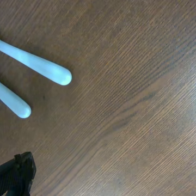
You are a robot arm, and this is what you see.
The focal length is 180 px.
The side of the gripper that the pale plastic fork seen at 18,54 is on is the left.
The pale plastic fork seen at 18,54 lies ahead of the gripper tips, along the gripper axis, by 0.153 metres.
